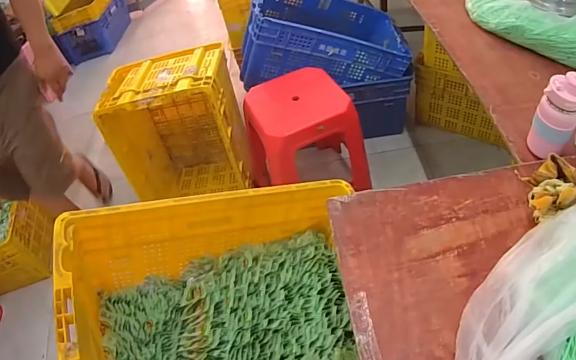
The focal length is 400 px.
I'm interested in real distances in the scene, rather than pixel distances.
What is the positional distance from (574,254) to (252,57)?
1.155 meters

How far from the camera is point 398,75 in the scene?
1360 mm

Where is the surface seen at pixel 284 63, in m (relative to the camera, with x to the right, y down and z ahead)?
(-0.017, -0.399, 1.315)

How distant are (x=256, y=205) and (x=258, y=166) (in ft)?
2.044

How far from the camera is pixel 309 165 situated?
160.8 cm

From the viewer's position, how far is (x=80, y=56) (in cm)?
253.2

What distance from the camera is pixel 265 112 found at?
3.813ft

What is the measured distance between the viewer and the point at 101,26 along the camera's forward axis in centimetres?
239.4

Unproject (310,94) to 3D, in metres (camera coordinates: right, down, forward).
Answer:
(0.061, -0.251, 1.146)

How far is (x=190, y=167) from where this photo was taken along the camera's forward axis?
161.1 centimetres

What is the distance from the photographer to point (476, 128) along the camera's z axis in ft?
4.830

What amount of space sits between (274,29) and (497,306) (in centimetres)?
105.9

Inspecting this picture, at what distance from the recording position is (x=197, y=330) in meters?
0.696

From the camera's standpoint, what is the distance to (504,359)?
366mm

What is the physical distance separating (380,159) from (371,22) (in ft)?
1.960

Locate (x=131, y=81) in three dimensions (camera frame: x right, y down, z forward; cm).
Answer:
(-51.7, -32.3, 119.8)

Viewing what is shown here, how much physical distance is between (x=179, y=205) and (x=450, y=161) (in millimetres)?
1064
